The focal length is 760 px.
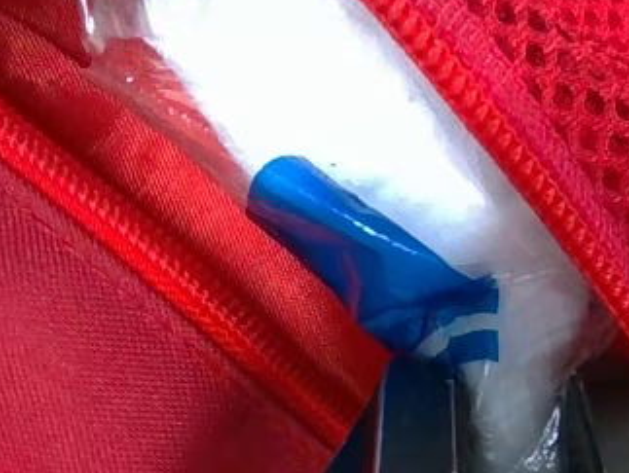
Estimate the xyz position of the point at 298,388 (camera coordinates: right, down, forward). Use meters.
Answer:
(-0.002, 0.019, 0.096)

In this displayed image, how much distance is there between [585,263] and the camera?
6.9 cm

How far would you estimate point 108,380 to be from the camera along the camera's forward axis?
9.9 cm

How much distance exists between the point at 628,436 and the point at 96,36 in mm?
71

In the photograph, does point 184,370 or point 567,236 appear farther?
point 184,370

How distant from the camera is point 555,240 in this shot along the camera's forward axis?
73mm

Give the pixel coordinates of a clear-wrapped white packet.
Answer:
(335,92)

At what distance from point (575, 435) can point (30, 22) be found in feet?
0.252

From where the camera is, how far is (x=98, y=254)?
0.097 meters

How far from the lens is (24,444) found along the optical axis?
0.333ft

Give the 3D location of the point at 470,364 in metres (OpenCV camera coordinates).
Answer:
(0.015, 0.013, 0.073)

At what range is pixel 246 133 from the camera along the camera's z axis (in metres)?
0.083

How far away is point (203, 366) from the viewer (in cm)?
9.7

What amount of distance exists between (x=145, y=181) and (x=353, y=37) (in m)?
0.034

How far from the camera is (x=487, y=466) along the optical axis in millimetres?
73

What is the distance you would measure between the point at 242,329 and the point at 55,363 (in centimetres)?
2.4

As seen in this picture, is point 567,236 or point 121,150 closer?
point 567,236

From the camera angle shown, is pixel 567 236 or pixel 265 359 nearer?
pixel 567 236
